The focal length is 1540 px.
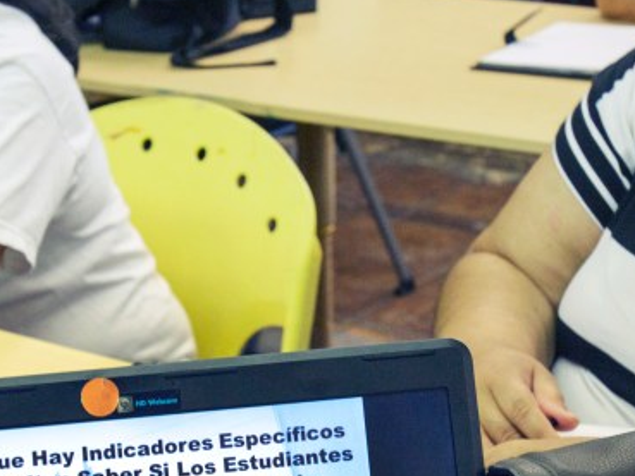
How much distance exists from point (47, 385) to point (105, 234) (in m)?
1.11

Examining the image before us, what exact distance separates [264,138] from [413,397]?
1.14 metres

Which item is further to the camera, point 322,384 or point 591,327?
point 591,327

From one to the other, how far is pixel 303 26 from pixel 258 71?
363mm

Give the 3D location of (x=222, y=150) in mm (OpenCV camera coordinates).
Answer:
(-124, -115, 2027)

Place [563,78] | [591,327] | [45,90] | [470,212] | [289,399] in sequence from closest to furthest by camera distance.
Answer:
[289,399], [591,327], [45,90], [563,78], [470,212]

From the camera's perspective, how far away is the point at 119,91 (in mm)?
2841

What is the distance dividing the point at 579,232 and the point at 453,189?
9.61 feet

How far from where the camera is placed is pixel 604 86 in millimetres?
1581

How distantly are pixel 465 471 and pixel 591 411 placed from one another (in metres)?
0.68

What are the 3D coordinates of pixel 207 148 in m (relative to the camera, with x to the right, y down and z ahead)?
(-0.15, -0.12, 2.05)

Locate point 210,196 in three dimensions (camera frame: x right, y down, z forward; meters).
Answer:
(-0.14, -0.05, 2.03)

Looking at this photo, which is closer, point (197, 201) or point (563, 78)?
point (197, 201)

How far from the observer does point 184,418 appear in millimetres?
869

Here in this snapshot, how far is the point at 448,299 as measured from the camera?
5.29 ft

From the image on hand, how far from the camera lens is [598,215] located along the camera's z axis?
61.7 inches

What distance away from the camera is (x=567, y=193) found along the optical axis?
159cm

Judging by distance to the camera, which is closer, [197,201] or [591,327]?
[591,327]

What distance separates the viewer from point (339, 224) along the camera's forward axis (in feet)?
14.0

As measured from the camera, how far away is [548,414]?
1383 mm

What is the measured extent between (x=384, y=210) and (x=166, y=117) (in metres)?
1.99

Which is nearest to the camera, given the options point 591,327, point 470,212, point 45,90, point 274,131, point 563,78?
point 591,327

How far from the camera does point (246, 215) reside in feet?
6.50
